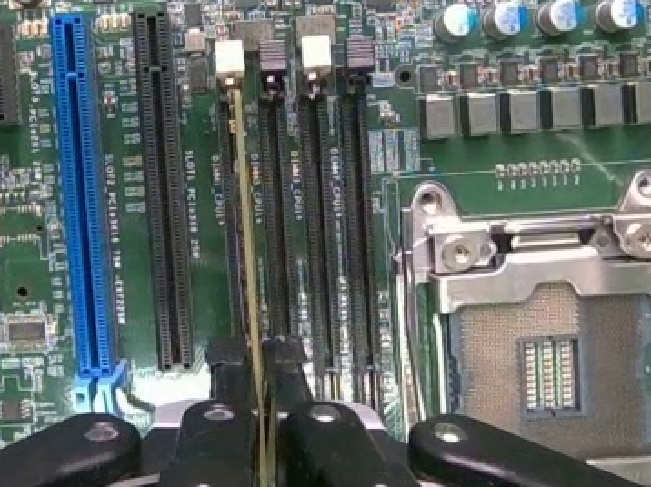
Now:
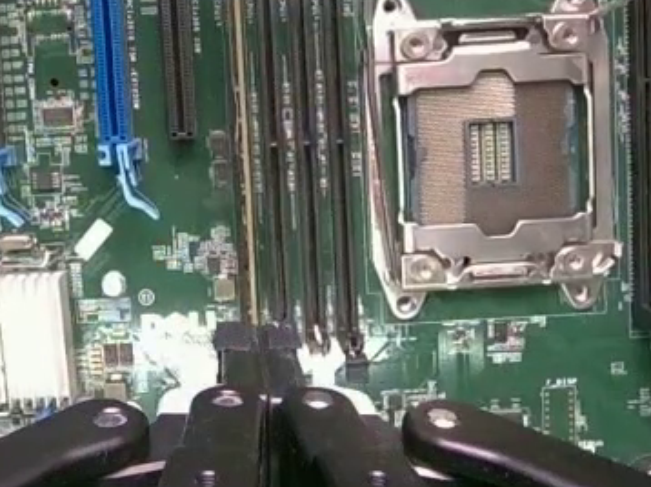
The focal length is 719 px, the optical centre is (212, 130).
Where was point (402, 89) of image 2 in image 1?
[444, 306]
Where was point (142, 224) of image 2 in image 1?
hidden
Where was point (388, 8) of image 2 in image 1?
[425, 204]
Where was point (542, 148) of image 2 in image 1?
[613, 370]
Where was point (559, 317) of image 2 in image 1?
out of view
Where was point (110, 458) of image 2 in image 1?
on the gripper
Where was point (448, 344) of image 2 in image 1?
out of view
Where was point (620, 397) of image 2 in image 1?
out of view
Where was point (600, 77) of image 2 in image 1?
out of view
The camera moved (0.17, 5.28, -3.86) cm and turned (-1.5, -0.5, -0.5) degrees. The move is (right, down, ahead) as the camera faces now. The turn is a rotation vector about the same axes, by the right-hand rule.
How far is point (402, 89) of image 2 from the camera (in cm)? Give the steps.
Same point in image 1: (444, 306)
Lens distortion: small
Without the rotation = (444, 306) rotated by (1.5, 0.5, 0.5) degrees = (448, 289)
Parallax in y = 289 - 89 = 200 px
Pixels from centre = 289 - 130 = 159 px
Depth = (focal length * move down - pixels from centre * move ahead) / parallax = (719 * 5.28 - 159 * (-3.86)) / 200 = (3796.32 - (-613.74)) / 200 = 4410.06 / 200 = 22.1 cm
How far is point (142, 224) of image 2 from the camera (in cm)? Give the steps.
Same point in image 1: hidden, so can't triangulate
Estimated depth ~ 23.0 cm
